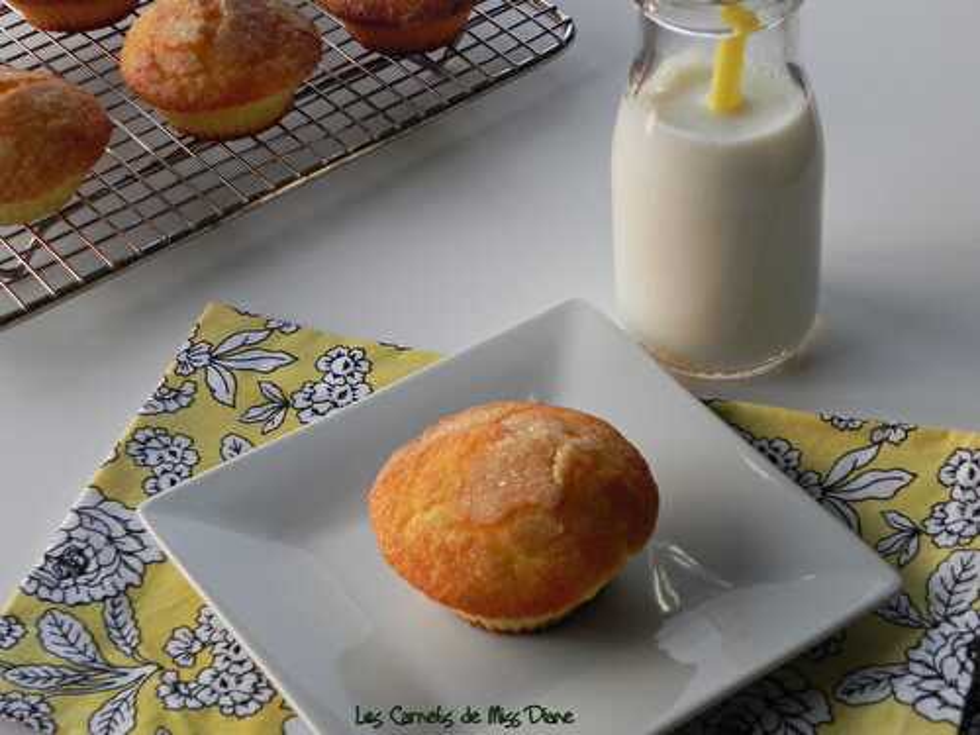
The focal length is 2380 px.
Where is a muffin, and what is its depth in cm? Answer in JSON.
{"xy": [514, 512], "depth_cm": 61.0}
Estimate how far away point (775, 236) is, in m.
0.695
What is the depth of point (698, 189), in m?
0.685
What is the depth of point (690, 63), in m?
0.691
